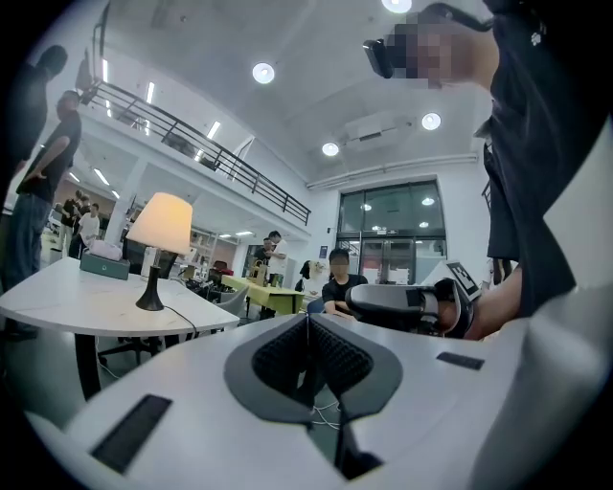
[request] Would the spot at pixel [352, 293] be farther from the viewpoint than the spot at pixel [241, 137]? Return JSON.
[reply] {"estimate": false}
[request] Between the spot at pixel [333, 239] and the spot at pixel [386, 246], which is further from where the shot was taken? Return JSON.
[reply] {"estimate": "spot at pixel [333, 239]"}
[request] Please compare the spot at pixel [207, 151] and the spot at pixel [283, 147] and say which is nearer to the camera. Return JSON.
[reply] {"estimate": "spot at pixel [207, 151]"}
